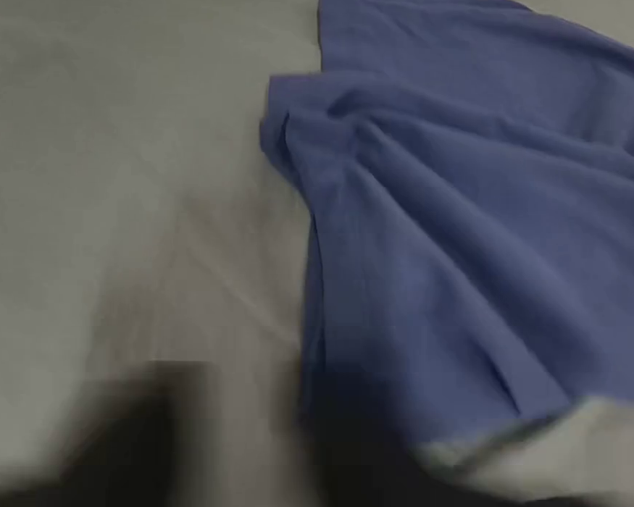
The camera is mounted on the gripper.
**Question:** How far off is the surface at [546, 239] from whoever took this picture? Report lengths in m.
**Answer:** Roughly 0.185 m from the viewpoint.

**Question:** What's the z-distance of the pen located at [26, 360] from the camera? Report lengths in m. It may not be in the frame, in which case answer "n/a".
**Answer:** n/a

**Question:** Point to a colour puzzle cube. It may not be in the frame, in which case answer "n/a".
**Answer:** n/a

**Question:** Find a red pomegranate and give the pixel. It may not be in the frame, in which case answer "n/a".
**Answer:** n/a

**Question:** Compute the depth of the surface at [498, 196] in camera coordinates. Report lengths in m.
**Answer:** Roughly 0.187 m.

